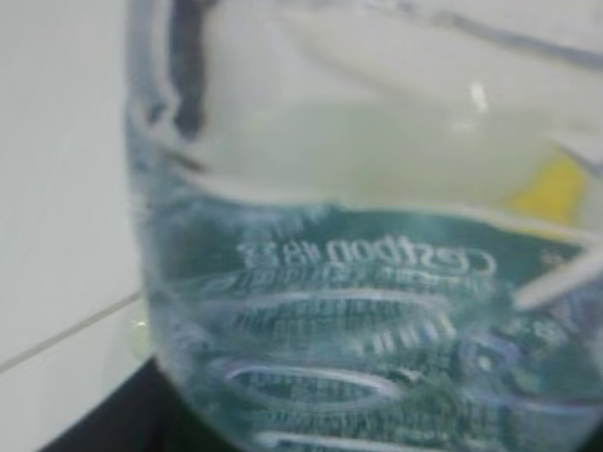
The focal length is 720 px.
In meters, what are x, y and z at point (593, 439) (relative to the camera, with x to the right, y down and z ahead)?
(0.035, 0.026, 0.087)

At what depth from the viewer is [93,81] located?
0.686m

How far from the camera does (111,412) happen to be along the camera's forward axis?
9.6 cm

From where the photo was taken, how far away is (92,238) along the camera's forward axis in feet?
1.751

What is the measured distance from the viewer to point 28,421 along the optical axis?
43.4cm

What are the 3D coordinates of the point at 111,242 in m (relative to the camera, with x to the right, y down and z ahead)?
(-0.133, 0.011, 0.528)

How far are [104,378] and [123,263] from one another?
0.091 m

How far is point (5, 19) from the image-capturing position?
80.4 cm

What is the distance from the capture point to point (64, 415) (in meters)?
0.432

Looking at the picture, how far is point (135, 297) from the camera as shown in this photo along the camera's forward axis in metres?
0.486

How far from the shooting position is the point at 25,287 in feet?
1.676

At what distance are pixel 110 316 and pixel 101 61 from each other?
0.325 m

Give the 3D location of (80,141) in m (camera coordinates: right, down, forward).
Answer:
(-0.183, -0.071, 0.621)

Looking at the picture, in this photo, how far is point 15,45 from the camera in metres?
0.760
